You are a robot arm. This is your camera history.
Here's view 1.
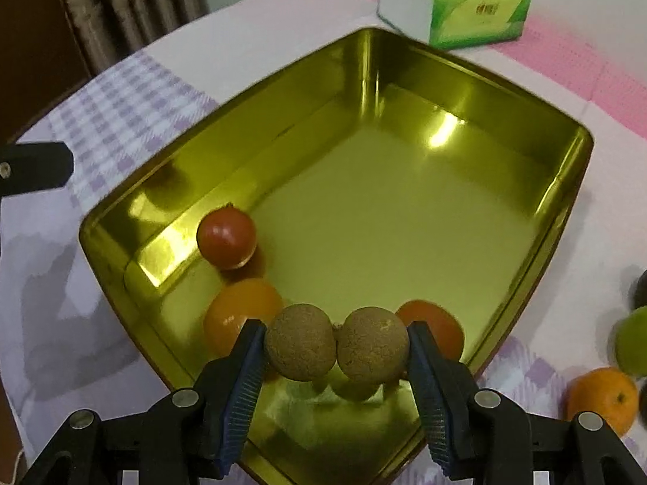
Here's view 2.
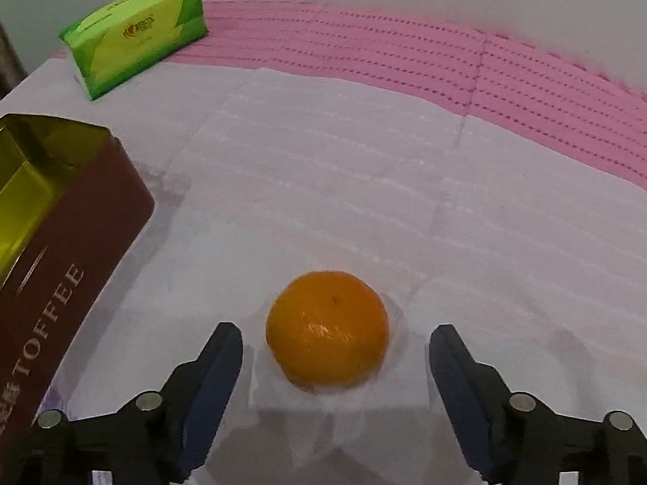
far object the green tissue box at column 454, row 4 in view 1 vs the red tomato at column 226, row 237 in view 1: the green tissue box
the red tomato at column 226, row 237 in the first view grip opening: 3.1cm
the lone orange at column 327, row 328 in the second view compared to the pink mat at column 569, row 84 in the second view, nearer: the lone orange
